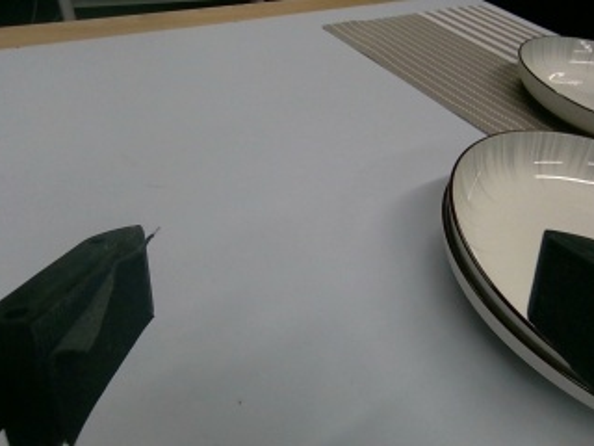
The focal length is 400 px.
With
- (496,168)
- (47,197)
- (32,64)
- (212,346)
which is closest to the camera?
(212,346)

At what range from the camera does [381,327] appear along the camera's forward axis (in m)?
0.189

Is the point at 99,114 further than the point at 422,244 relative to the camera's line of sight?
Yes

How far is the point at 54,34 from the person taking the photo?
373 millimetres

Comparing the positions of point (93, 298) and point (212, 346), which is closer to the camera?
point (93, 298)

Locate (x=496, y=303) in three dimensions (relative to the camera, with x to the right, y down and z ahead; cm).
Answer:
(8.1, 3.3, 16.3)

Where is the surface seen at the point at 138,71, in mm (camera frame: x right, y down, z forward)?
(-129, -123, 326)

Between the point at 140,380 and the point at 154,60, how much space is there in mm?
277

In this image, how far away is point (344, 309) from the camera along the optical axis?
19.3cm

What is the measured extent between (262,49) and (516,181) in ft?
0.841

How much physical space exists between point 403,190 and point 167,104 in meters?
0.181

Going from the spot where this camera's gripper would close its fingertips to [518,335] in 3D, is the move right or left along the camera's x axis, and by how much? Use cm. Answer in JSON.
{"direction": "right", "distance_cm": 7.7}

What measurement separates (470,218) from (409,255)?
38 mm

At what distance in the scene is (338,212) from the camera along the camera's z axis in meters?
0.239

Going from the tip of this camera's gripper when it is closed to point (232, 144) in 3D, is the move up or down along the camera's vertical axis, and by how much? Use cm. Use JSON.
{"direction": "up", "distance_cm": 6.1}

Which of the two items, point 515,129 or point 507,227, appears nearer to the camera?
point 507,227

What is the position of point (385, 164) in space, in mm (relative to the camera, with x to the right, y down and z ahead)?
(61, -40, 279)

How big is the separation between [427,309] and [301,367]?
72mm

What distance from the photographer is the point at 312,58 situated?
0.380 metres

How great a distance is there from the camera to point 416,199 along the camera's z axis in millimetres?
257

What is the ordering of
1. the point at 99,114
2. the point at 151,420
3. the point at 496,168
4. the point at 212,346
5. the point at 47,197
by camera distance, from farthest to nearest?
the point at 99,114
the point at 496,168
the point at 47,197
the point at 212,346
the point at 151,420

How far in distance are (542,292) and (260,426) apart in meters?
0.112

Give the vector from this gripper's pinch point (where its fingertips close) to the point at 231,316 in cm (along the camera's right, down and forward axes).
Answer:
(-4.0, 3.5, 7.0)

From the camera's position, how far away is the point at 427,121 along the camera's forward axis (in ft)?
1.072

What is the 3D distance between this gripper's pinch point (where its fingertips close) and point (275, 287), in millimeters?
90

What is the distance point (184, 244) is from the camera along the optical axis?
20.9 cm

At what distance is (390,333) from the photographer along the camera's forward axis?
0.187 meters
